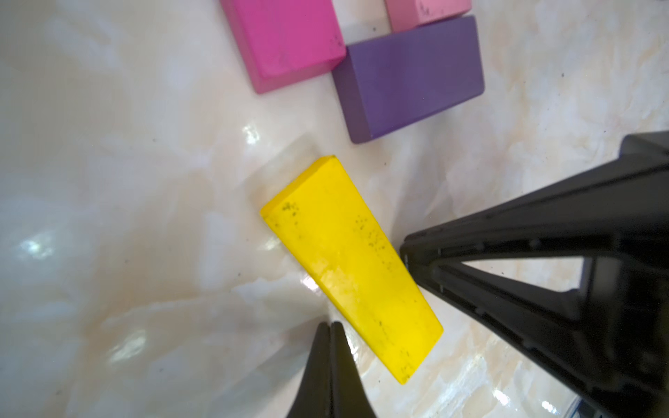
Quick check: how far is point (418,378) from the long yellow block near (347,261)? 9.1 centimetres
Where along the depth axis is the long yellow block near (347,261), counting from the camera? 7.9 centimetres
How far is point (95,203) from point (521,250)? 12.3 centimetres
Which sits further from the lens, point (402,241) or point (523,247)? Point (402,241)
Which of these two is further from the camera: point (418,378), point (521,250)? Point (418,378)
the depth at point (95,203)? 6.5 centimetres
